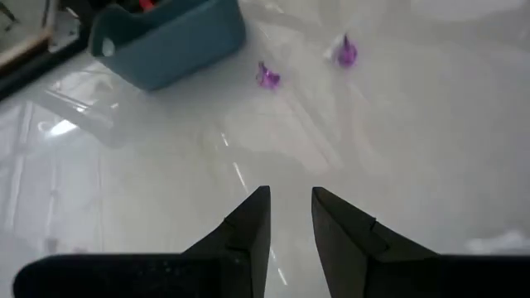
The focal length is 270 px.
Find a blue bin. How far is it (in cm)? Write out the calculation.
Location: (168, 40)
Opposite edges: (89, 51), (245, 37)
Size in the image = √((245 − 89)² + (51 − 37)²) = 157 px
Actual size ≈ 15.0 cm
Distance = focal length × actual size ÷ size in the image = 270 × 15.0 ÷ 157 = 25.8 cm
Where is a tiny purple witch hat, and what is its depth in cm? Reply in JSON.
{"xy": [267, 79], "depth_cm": 24.7}
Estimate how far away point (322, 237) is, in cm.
9.1
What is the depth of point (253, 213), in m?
0.079
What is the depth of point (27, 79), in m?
0.400
